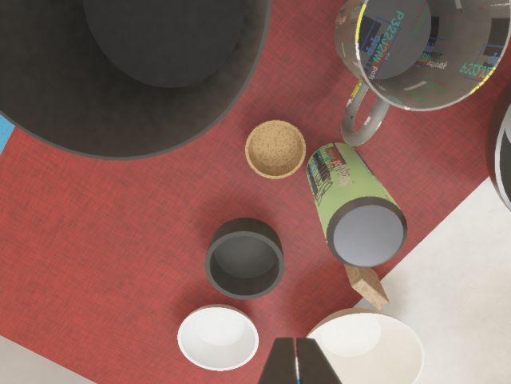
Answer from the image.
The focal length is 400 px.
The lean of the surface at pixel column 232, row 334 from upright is 90 degrees.
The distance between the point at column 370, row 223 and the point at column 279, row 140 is 14.1cm.
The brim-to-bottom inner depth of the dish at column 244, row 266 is 2.8cm.
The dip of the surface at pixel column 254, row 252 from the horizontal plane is 0 degrees.
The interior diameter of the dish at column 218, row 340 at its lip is 8.2cm.
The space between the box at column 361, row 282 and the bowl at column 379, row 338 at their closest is 0.7cm.
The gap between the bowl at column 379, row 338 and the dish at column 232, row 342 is 4.5cm.
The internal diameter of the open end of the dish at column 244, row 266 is 6.9cm.
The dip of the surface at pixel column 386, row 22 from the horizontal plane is 0 degrees.
